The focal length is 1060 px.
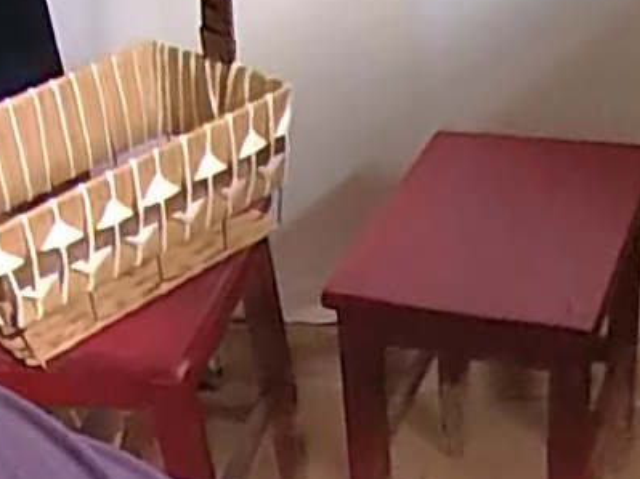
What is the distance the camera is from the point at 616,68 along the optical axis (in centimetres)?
134.6

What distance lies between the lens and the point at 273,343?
118.5 centimetres

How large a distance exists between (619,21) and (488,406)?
20.16 inches

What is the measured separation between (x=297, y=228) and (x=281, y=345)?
27.6cm

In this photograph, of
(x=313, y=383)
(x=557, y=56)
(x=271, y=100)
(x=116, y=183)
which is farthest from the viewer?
(x=313, y=383)

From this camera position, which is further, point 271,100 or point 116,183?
point 271,100

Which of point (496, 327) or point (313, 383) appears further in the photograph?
point (313, 383)

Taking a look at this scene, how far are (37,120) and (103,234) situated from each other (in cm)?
22.9

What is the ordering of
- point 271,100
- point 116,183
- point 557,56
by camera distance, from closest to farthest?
point 116,183 → point 271,100 → point 557,56

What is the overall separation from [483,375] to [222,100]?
1.858ft

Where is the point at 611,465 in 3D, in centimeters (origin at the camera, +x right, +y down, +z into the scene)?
(37.7, 29.3, 138.6)

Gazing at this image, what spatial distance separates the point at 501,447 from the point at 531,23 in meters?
0.556

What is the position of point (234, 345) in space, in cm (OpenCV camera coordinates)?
(-9.6, 12.0, 119.7)

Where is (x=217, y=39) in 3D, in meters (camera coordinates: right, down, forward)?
(-0.103, -0.200, 1.076)

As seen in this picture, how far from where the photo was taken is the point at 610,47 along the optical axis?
132.9 centimetres

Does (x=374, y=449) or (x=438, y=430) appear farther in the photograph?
(x=438, y=430)

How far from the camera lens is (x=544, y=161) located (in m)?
1.155

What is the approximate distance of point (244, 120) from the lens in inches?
38.40

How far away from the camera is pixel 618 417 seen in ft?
4.317

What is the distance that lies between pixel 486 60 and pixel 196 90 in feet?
1.777

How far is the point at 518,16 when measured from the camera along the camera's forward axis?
56.92 inches

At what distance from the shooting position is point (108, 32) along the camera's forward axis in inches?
54.30

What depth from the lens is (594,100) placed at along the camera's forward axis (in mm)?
1379
